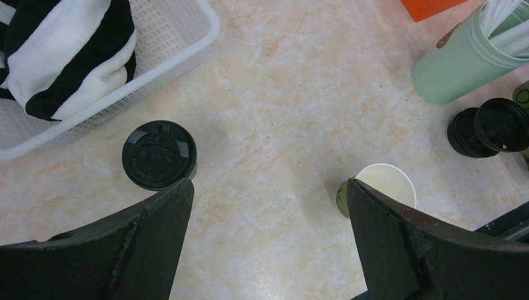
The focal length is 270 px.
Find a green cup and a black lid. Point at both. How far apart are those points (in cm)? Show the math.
Green cup: pixel (465, 62), depth ≈ 41.7 cm
Black lid: pixel (158, 156), depth ≈ 32.9 cm
Difference across the image ≈ 46.5 cm
Depth difference = 41.7 - 32.9 = 8.8 cm
Total distance = √(difference across the image² + depth difference²) = √(46.5² + 8.8²) = 47.3 cm
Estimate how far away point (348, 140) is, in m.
0.483
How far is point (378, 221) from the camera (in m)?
0.105
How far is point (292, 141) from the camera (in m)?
0.472
